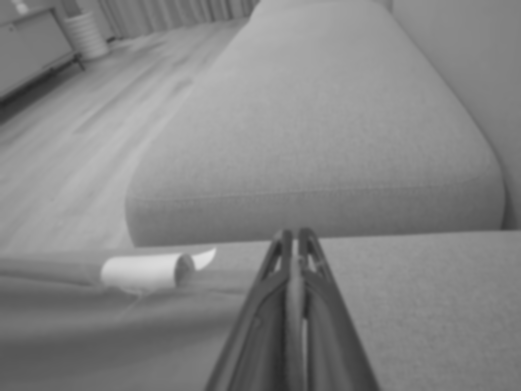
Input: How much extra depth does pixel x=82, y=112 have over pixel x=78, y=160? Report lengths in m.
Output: 0.46 metres
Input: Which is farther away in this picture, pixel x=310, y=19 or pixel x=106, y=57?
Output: pixel x=106, y=57
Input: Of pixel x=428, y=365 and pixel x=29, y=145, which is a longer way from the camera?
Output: pixel x=29, y=145
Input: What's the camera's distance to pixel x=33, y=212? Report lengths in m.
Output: 1.08 metres
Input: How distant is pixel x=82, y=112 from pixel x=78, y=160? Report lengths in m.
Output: 0.62 metres
